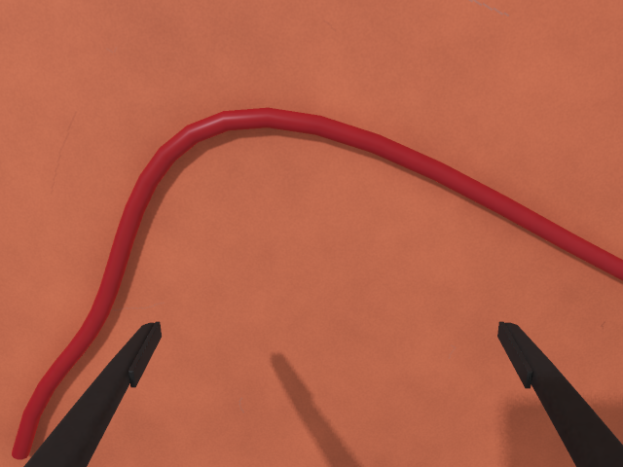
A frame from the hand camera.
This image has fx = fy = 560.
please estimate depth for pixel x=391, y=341 19.1 cm
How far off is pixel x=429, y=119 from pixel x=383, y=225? 3.6 cm
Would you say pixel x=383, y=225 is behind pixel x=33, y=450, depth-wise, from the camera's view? no
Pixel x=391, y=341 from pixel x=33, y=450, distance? 13.8 cm
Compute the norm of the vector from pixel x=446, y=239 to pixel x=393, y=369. 5.0 cm
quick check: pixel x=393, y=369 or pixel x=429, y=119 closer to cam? pixel x=429, y=119
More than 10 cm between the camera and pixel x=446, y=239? yes
